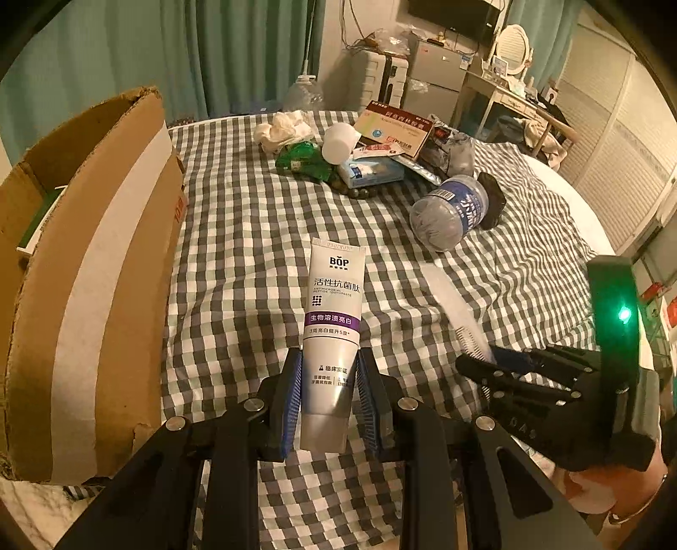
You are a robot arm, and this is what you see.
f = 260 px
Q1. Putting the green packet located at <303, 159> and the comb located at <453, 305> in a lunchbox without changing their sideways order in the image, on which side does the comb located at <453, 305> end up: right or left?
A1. Right

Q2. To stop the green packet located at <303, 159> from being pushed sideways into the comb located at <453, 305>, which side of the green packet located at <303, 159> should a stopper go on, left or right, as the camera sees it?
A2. Right

